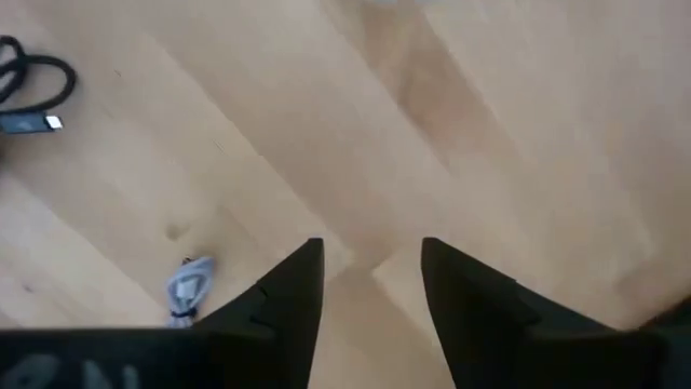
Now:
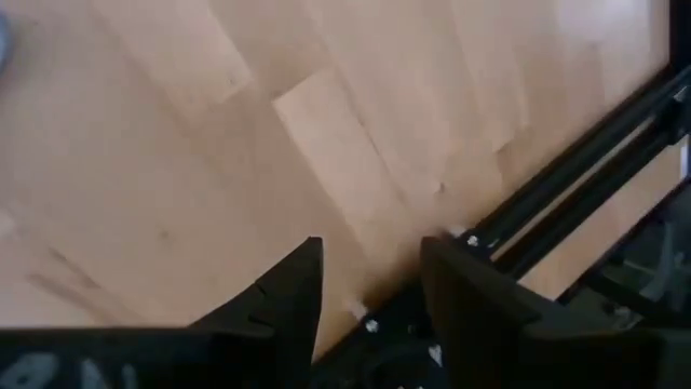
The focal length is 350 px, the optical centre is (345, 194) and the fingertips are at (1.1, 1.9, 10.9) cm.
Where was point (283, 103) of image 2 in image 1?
[380, 270]
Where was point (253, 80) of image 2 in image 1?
[356, 259]
